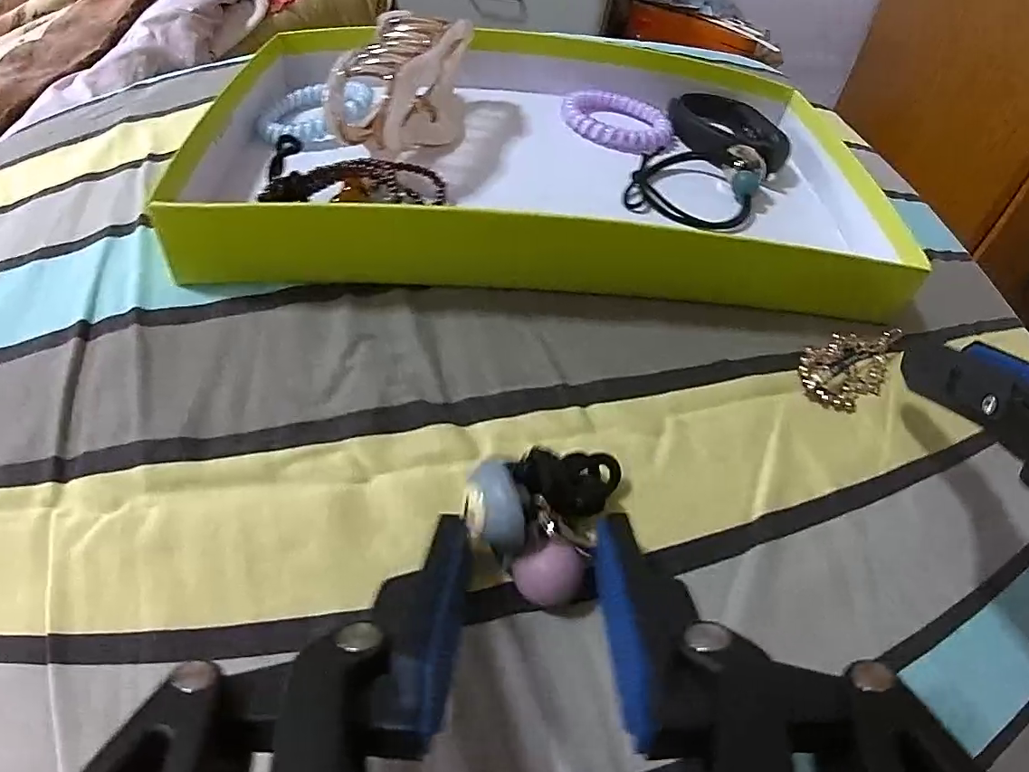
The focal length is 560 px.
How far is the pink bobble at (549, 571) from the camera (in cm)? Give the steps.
Actual size ≈ 1.6 cm
Edges: (526, 599), (573, 545)
Size in the image = sqrt((573 - 526)^2 + (599 - 545)^2) = 72 px
Depth = focal length * actual size / size in the image = 560 * 1.6 / 72 = 12.4 cm
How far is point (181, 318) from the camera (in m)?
0.151
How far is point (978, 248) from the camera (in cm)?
58.7
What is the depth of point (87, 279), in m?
0.153
